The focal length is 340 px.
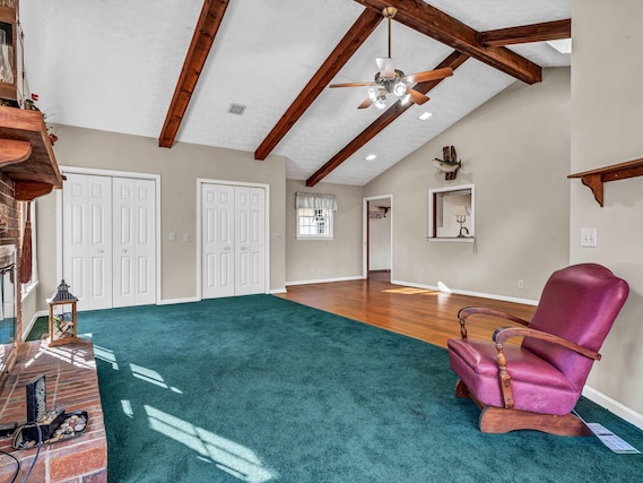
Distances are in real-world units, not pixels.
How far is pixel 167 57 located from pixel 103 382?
11.5ft

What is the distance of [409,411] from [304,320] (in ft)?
7.93

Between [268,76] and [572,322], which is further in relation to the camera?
[268,76]

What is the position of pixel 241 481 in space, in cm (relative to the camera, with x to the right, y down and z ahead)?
(-36, 108, 157)

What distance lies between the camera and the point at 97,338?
3.73 metres

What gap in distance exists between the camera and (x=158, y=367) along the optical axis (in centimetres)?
293

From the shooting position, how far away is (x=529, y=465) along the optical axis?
1.65 m

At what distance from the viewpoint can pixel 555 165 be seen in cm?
505

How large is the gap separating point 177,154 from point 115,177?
0.98 m

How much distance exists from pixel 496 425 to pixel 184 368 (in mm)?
2342

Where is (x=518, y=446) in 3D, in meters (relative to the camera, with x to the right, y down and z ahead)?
(1.04, 1.08, 1.80)

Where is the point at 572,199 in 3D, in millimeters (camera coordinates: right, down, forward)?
(1845, -307, 2495)

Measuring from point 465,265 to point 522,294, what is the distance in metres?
1.12

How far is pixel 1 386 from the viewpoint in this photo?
77.1 inches

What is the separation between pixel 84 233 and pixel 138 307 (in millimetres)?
1318

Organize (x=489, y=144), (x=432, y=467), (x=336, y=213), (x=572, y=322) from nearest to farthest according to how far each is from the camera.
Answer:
(x=432, y=467) < (x=572, y=322) < (x=489, y=144) < (x=336, y=213)

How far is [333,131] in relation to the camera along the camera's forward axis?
20.3 feet

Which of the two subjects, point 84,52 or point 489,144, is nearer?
point 84,52

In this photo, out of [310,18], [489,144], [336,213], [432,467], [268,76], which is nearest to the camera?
[432,467]

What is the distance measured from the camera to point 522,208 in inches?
214

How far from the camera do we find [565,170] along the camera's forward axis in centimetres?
494

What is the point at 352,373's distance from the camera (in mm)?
2748

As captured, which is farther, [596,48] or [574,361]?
[596,48]
